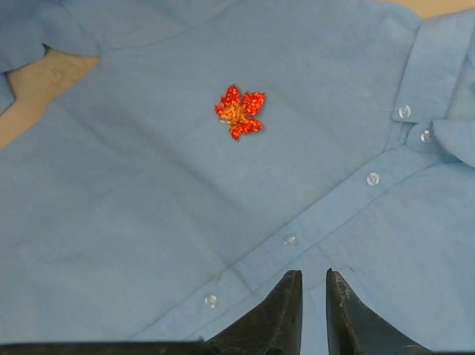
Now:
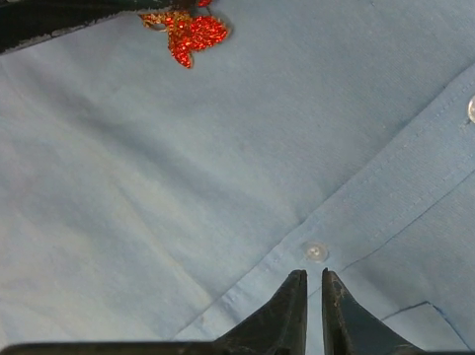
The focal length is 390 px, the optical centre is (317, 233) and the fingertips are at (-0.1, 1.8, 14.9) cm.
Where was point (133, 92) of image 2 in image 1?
[202, 150]
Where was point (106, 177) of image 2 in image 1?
[172, 192]
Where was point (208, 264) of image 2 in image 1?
[227, 246]
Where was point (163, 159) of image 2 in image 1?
[212, 185]
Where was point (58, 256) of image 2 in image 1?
[118, 238]
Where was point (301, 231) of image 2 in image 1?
[285, 229]
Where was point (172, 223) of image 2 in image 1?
[209, 221]
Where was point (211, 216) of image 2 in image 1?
[234, 219]
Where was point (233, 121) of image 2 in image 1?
[257, 171]
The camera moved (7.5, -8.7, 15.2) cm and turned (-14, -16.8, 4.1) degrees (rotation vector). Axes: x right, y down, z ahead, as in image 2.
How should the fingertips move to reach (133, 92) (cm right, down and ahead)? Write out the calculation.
Same point in image 1: (202, 150)
Lens distortion: small
Without the rotation = (202, 150) rotated by (14, 16.8, -4.1) degrees = (306, 54)
Shift in x = 306 - 133 = 173 px
Pixels from centre = 306 - 317 = -11 px
Depth = (focal length * move right - pixels from centre * move ahead) / shift = (390 * 7.5 - (-11) * 15.2) / 173 = (2925 - (-167.2)) / 173 = 3092.2 / 173 = 17.9 cm
Right of the camera = (x - centre x) * depth / focal length = (133 - 317) * 17.9 / 390 = -8.4 cm
Down from the camera = (y - centre y) * depth / focal length = (92 - 233) * 17.9 / 390 = -6.5 cm
Offset = (right, down, depth) - fingertips = (-8.4, -6.5, 17.9) - (-0.1, 1.8, 14.9) = (-8.3, -8.3, 3.0) cm
If I closed now, would that point be between the fingertips? no
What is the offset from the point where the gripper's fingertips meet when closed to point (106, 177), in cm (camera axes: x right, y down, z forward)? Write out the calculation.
Same point in image 1: (172, 192)
Lens distortion: small
Without the rotation = (172, 192) rotated by (14, 16.8, -4.1) degrees = (283, 103)
Shift in x = 283 - 106 = 177 px
Pixels from centre = 283 - 317 = -34 px
Depth = (focal length * move right - pixels from centre * move ahead) / shift = (390 * 7.5 - (-34) * 15.2) / 177 = (2925 - (-516.8)) / 177 = 3441.8 / 177 = 19.4 cm
Right of the camera = (x - centre x) * depth / focal length = (106 - 317) * 19.4 / 390 = -10.5 cm
Down from the camera = (y - centre y) * depth / focal length = (177 - 233) * 19.4 / 390 = -2.8 cm
Offset = (right, down, depth) - fingertips = (-10.5, -2.8, 19.4) - (-0.1, 1.8, 14.9) = (-10.4, -4.6, 4.5) cm
If I closed now, would that point be between the fingertips? no
